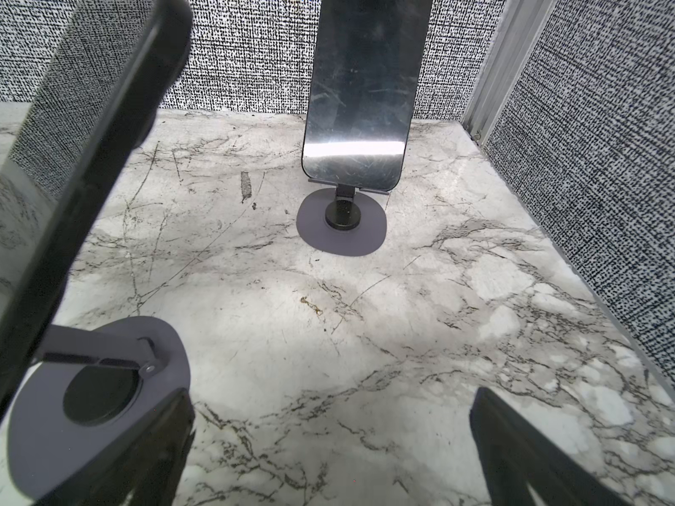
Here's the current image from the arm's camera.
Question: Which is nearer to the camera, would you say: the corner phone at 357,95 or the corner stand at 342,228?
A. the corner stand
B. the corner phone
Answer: B. the corner phone

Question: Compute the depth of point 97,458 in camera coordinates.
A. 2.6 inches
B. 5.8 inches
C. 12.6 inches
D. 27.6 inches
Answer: A. 2.6 inches

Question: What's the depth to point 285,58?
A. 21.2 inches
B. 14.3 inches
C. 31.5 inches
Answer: B. 14.3 inches

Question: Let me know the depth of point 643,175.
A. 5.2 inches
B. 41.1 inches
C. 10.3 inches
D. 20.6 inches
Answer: C. 10.3 inches

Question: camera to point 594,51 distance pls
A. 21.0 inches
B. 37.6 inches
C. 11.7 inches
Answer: C. 11.7 inches

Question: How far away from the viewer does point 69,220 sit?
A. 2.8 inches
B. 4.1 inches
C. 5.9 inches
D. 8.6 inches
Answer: A. 2.8 inches

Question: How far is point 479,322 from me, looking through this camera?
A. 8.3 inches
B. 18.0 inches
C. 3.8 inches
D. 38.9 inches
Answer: A. 8.3 inches

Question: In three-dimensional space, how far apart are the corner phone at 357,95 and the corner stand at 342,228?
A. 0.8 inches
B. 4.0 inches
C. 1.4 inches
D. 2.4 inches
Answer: B. 4.0 inches

